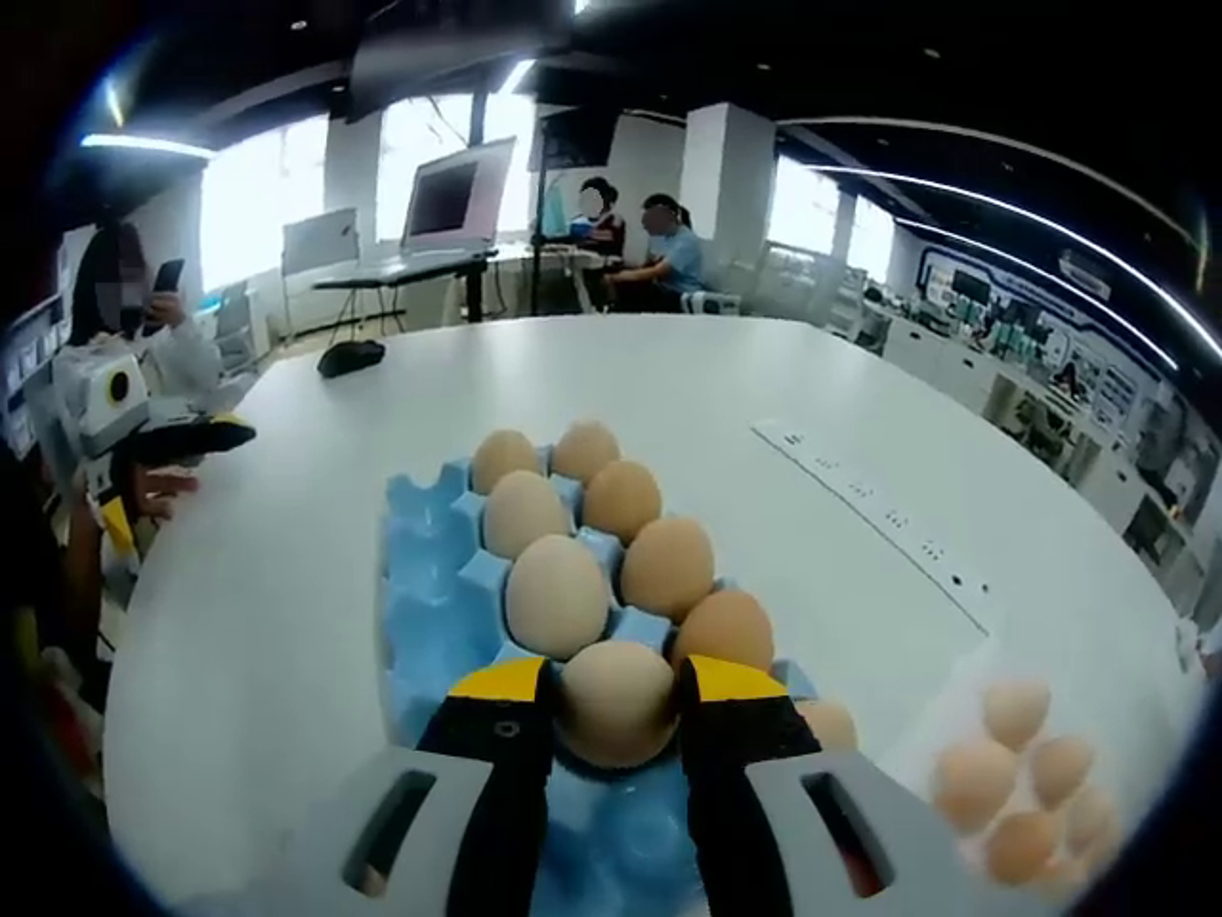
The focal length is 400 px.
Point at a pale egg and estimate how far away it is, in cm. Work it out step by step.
Pixel: (558, 583)
Edges: (506, 597), (606, 597)
Apparent size = 606 - 506 = 100 px
Physical size ≈ 3.7 cm
Depth = focal length · physical size / apparent size = 400 · 3.7 / 100 = 14.8 cm
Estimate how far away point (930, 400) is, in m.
0.558
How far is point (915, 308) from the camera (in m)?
1.945
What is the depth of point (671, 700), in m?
0.101
